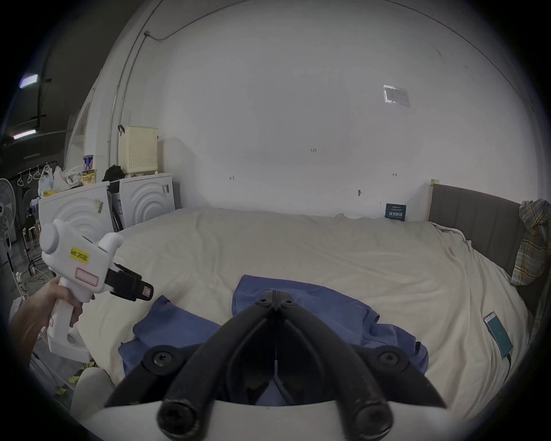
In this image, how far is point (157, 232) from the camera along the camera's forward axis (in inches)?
28.26

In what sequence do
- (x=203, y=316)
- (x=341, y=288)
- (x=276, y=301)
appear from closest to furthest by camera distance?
(x=276, y=301), (x=203, y=316), (x=341, y=288)

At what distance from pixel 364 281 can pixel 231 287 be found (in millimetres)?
353

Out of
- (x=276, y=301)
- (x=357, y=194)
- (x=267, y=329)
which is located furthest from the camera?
(x=357, y=194)

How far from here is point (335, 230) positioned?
30.46 inches

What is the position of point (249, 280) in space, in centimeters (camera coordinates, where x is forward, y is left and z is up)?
(40.5, 6.8, -15.5)

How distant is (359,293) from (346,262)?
0.145 m

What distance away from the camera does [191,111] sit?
1.195 metres

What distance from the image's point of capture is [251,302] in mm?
326

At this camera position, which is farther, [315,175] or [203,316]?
[315,175]

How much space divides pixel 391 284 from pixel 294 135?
1065 mm

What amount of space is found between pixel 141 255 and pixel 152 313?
0.361 meters

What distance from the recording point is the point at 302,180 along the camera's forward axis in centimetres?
112.6

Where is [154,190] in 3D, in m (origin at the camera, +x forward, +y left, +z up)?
(1.099, 0.998, 0.247)

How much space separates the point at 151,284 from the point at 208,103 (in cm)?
147.5

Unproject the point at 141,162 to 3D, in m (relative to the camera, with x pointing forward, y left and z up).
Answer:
(1.102, 1.226, 0.537)

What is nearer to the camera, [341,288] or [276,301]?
[276,301]

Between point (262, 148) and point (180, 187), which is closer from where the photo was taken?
point (262, 148)

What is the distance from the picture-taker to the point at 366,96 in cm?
82.5

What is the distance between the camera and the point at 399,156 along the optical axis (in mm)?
887

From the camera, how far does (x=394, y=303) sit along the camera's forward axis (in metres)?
0.287

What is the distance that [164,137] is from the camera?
4.419ft

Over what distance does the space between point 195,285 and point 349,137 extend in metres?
1.190
